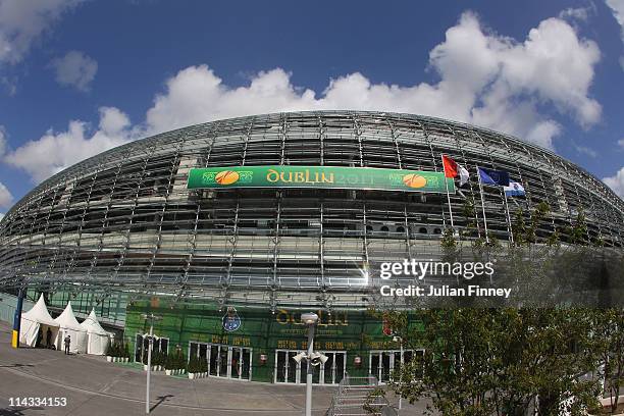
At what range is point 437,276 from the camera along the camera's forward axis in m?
12.6

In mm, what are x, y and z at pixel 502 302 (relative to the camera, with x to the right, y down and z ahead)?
(4184, 2075, 10039)

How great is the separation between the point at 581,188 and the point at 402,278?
37162 mm

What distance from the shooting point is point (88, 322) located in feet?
109

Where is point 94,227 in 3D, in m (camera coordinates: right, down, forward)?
(-18.65, 1.70, 39.09)

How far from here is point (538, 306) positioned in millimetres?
9789

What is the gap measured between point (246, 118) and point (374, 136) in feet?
46.5

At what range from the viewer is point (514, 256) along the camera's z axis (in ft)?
34.7

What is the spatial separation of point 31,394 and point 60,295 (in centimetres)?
2414

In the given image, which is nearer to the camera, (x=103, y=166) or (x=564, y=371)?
(x=564, y=371)

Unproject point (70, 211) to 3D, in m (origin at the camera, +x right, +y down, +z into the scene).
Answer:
(-22.33, 0.33, 42.25)

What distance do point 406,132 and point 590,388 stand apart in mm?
32315

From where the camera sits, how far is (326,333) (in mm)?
29219

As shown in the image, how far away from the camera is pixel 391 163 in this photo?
36594 millimetres

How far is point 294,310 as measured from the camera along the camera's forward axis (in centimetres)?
2883

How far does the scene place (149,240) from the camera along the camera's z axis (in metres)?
35.3

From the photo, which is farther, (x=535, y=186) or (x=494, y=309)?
(x=535, y=186)

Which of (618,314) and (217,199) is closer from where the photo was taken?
(618,314)

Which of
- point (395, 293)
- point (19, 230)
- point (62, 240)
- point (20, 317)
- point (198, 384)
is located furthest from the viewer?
point (19, 230)

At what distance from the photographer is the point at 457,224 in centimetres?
3588

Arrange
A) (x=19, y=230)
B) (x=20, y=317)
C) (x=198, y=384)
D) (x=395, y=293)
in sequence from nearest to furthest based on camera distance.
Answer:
(x=395, y=293), (x=198, y=384), (x=20, y=317), (x=19, y=230)

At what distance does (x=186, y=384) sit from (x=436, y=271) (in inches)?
743

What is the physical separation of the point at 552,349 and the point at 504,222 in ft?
85.2
